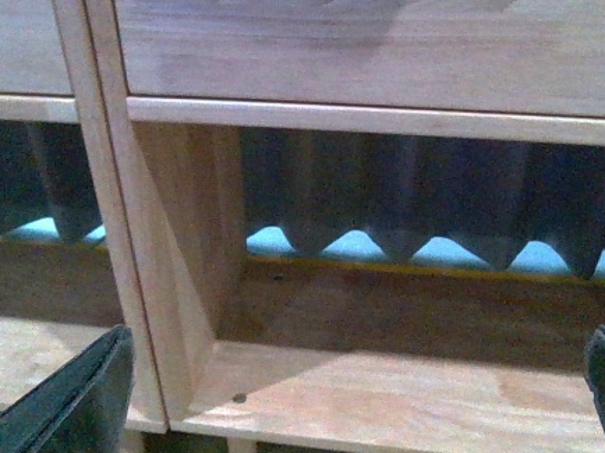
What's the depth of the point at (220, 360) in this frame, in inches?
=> About 26.5 in.
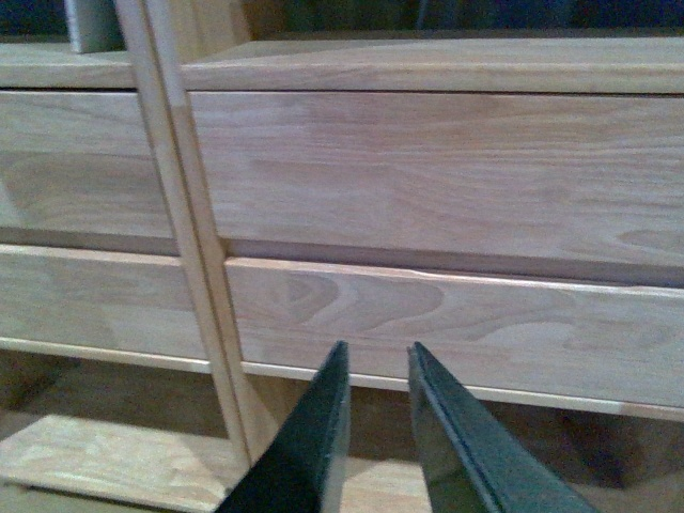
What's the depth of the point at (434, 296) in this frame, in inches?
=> About 15.4 in.
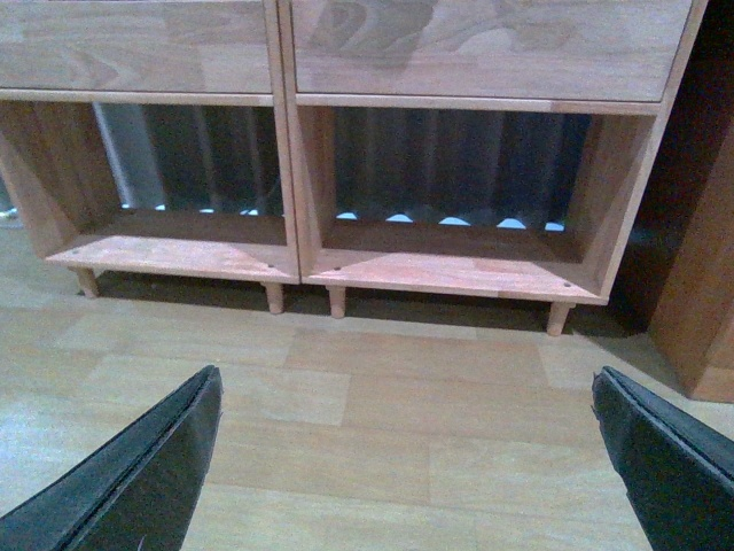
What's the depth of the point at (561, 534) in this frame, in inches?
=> About 24.2 in.
